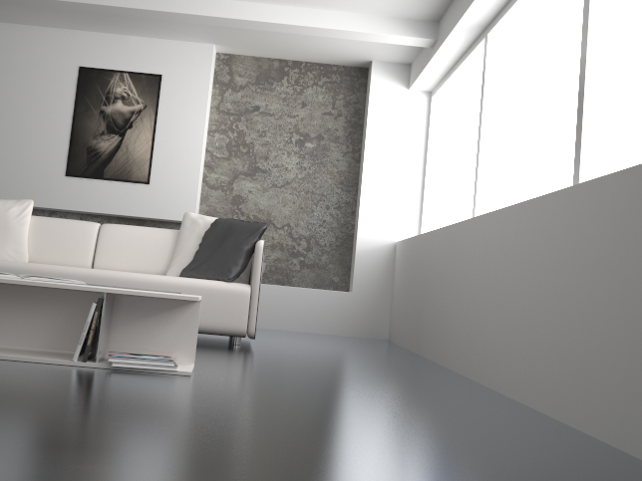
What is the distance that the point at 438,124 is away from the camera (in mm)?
7884

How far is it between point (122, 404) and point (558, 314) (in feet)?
5.50

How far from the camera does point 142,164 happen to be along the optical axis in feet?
25.5

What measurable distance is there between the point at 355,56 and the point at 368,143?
2.63 feet

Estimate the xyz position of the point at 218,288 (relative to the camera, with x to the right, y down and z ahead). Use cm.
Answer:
(-63, 29, 539)

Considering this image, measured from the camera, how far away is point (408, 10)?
253 inches

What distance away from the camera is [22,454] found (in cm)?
183

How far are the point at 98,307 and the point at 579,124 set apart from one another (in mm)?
2221

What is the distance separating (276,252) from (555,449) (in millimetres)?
5619

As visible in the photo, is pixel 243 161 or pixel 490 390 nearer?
pixel 490 390

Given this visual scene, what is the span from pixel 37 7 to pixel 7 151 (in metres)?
1.33

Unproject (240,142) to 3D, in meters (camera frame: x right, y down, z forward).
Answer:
(-0.75, -0.91, 8.11)

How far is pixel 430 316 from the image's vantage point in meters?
5.95

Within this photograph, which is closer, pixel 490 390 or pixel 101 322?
pixel 101 322

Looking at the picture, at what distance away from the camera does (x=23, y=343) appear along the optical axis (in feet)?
12.3

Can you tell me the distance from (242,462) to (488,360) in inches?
101

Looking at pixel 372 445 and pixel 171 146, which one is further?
pixel 171 146

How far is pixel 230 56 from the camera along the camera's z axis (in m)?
8.14

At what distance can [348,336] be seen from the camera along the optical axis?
781 centimetres

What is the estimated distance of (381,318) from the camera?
7.83 m

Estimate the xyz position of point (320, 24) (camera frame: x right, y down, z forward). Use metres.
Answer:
(0.00, -1.64, 6.58)

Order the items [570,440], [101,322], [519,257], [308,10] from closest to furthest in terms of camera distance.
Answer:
[570,440] → [101,322] → [519,257] → [308,10]

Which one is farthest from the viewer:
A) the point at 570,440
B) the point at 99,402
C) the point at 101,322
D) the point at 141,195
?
the point at 141,195
